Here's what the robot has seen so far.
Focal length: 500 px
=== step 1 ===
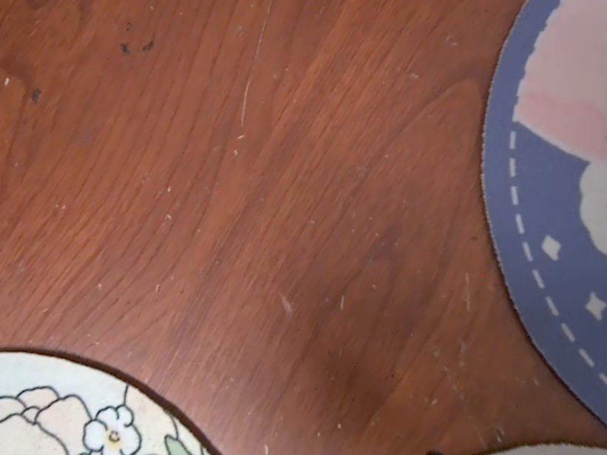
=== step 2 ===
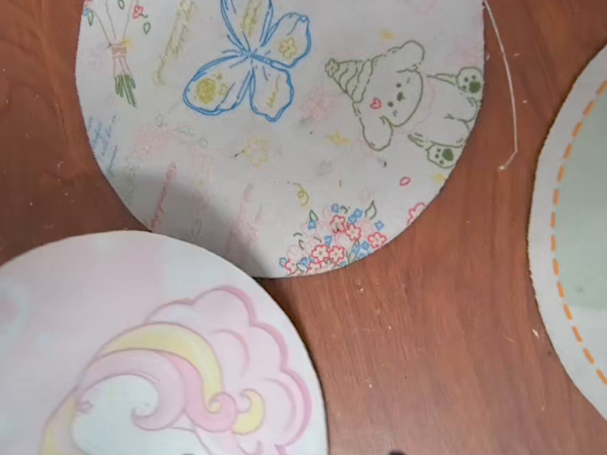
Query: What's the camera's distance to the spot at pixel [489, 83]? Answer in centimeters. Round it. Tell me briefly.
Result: 19 cm.
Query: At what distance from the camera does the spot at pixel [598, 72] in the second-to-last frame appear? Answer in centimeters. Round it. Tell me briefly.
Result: Roughly 15 cm.
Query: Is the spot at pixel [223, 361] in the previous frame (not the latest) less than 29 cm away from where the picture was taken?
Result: yes
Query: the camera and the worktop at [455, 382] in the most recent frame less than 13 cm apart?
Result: no
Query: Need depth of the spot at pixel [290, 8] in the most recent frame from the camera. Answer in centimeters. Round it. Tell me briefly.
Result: The spot at pixel [290, 8] in the most recent frame sits about 20 cm away.
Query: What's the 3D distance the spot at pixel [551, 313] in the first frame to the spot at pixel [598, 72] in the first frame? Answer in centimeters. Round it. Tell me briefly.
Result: Somewhere around 7 cm.
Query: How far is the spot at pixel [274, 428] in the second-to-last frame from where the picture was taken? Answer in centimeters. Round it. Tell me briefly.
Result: It's about 15 cm away.
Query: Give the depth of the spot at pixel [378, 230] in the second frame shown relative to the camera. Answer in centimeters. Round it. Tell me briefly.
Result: I'd estimate 20 cm.
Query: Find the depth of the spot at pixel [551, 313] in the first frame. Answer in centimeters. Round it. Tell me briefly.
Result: Looks like 14 cm.
